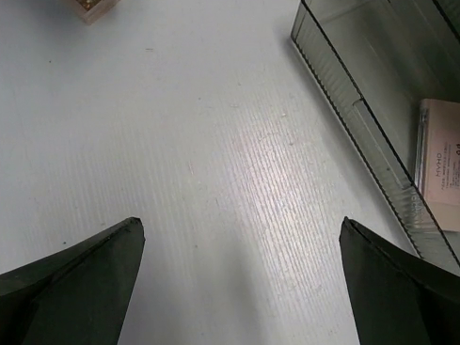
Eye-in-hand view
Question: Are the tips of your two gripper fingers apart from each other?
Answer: Yes, there is a clear gap between my two fingertips.

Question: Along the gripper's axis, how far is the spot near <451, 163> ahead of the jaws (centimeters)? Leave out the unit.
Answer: 12

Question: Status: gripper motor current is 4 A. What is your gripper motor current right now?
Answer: My gripper motor current is 4 A.

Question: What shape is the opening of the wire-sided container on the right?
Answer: Rectangular, as far as visible

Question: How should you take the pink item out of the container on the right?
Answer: Grip it gently by its edges and lift it straight up so it clears the container's sides.

